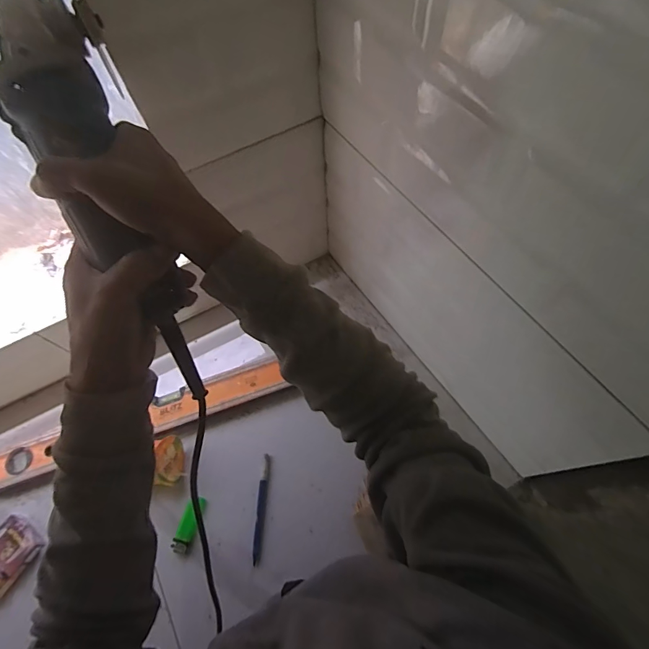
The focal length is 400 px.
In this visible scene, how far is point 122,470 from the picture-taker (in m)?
0.32

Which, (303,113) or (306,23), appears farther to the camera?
(303,113)

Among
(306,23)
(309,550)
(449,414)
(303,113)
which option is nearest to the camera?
(306,23)

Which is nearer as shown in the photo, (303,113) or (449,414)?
(303,113)

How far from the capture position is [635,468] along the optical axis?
0.37 meters

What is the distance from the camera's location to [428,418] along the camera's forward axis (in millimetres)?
315

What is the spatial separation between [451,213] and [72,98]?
329 mm

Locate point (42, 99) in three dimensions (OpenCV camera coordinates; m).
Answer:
(-0.189, -0.151, 0.271)

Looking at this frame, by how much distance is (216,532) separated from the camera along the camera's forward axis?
0.58 metres

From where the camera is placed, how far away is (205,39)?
0.37 m

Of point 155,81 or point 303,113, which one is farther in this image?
point 303,113

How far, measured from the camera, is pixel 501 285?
1.286ft

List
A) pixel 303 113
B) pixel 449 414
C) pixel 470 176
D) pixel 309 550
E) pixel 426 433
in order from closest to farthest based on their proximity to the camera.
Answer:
pixel 426 433, pixel 470 176, pixel 303 113, pixel 309 550, pixel 449 414

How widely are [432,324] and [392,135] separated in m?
0.26

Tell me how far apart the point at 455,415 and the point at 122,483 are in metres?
0.49

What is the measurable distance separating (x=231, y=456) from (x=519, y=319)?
0.45 metres

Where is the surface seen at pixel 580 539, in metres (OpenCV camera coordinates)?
(0.336, 0.282, 0.530)

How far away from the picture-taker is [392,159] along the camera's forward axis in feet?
1.39

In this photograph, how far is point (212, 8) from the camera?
1.150ft

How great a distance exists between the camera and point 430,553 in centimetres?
22.0

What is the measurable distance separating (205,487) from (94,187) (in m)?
0.48

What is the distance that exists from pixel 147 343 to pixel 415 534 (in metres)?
0.24

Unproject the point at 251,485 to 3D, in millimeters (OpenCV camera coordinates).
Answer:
(-109, 242, 607)
